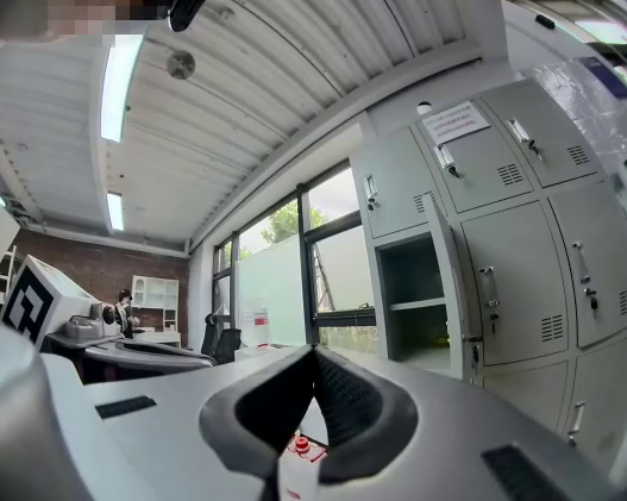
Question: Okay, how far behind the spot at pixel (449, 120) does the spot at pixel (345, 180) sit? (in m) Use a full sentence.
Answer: The distance from the camera to the spot at pixel (345, 180) exceeds that to the spot at pixel (449, 120) by 1.26m.

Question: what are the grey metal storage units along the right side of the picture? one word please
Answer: lockers

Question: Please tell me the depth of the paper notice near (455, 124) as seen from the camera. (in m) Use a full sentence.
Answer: Relative to the camera, the paper notice near (455, 124) sits at a depth of 0.47m.

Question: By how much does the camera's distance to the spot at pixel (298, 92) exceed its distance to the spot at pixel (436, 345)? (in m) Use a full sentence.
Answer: Depth-wise, the spot at pixel (298, 92) exceeds the spot at pixel (436, 345) by 0.67m.

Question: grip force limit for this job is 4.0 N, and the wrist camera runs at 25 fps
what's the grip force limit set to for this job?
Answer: 4.0 N

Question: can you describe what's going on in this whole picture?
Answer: it's a wide, curved view of a workspace with a white ribbed ceiling, a brick wall at the back and big windows along one side. grey metal cabinets with keys in their locks fill the right side, and one of them is standing open. the gripper's dark-padded jaws poke in from the bottom, and someone is over by the desks on the left.

